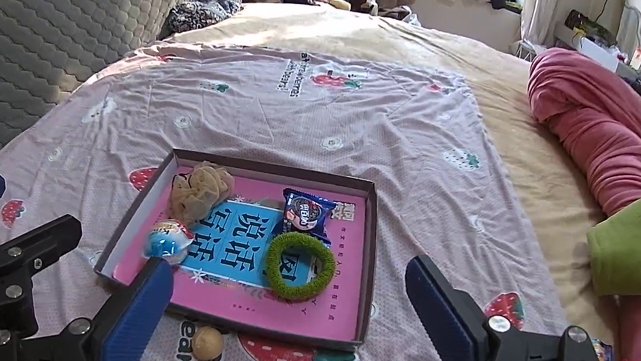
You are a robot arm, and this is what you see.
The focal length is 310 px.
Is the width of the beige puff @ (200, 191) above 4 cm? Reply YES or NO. YES
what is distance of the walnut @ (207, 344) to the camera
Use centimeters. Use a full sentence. Looking through the camera, the walnut @ (207, 344) is about 25.9 cm away.
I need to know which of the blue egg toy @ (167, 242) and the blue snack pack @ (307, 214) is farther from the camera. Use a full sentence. Looking at the blue egg toy @ (167, 242) and the blue snack pack @ (307, 214), the one further back is the blue snack pack.
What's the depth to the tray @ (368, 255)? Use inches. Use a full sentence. From the viewpoint of this photo, the tray @ (368, 255) is 14.0 in away.
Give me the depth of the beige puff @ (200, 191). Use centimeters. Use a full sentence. The z-distance from the camera to the beige puff @ (200, 191) is 38.2 cm.
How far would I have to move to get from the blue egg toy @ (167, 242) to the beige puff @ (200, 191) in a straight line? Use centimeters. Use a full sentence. A straight line from the blue egg toy @ (167, 242) to the beige puff @ (200, 191) would be 9.2 cm long.
